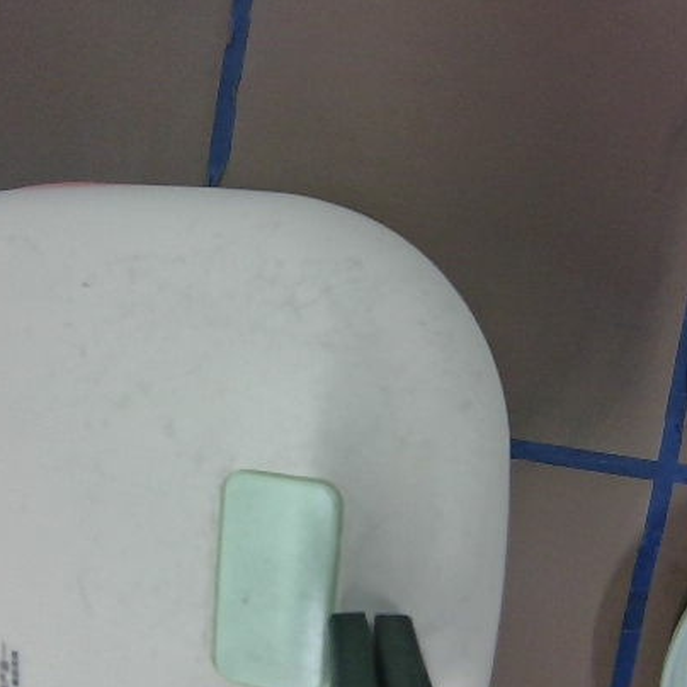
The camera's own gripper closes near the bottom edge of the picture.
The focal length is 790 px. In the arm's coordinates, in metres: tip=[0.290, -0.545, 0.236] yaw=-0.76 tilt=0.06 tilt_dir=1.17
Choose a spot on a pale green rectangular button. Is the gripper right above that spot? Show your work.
Pale green rectangular button: at (278, 579)
Where the gripper would land: (364, 610)
Offset right in the picture ≈ -0.022 m
Offset up in the picture ≈ 0.008 m
Picture right, in the arm's axes = (cos(yaw), sin(yaw)) = (cos(-0.76), sin(-0.76)) = (0.725, -0.689)
Picture up, in the arm's axes = (-sin(yaw), cos(yaw)) = (0.689, 0.725)
Move = offset right * picture right + offset up * picture up = -0.022 * (0.725, -0.689) + 0.008 * (0.689, 0.725) = (-0.010, 0.021) m
New position = tip + move = (0.290, -0.545) + (-0.010, 0.021) = (0.280, -0.524) m
Distance to move = sqrt((-0.010)^2 + 0.021^2) = 0.023 m
Lined up (within 0.02 m)? 0.023 >= 0.02, so no
